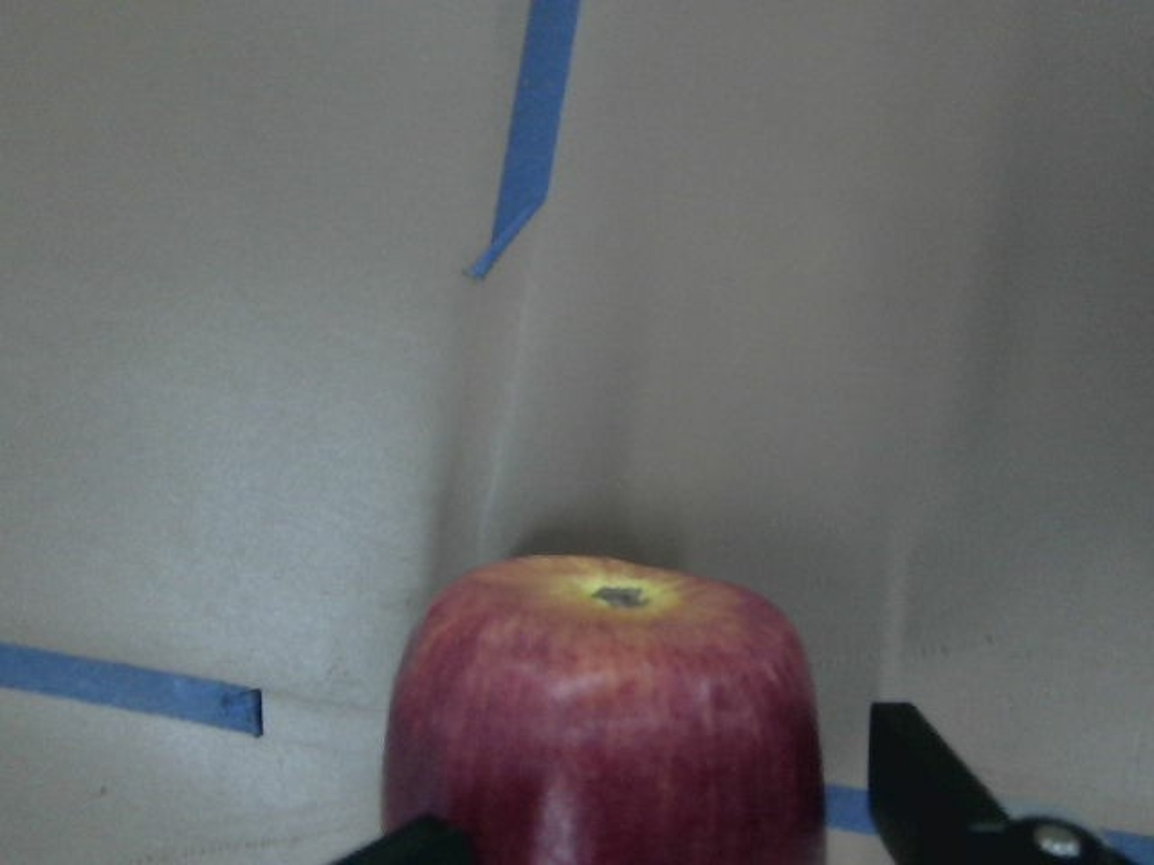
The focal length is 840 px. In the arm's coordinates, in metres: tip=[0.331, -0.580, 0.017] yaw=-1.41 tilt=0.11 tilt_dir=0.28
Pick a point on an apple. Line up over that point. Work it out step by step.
Apple: pixel (595, 710)
Spot straight below the gripper: (642, 734)
Gap right in the image ≈ -0.009 m
Gap up in the image ≈ 0.015 m
Image right, in the arm's axes = (cos(yaw), sin(yaw)) = (cos(-1.41), sin(-1.41)) = (0.160, -0.987)
Image up, in the arm's axes = (-sin(yaw), cos(yaw)) = (0.987, 0.160)
Move = gap right · image right + gap up · image up = -0.009 · (0.160, -0.987) + 0.015 · (0.987, 0.160) = (0.013, 0.011) m
Target = tip + move = (0.331, -0.580) + (0.013, 0.011) = (0.344, -0.569) m
Length of the move = √(0.013² + 0.011²) = 0.017 m
Lined up before the move (within 0.02 m)? 0.017 < 0.02, so yes
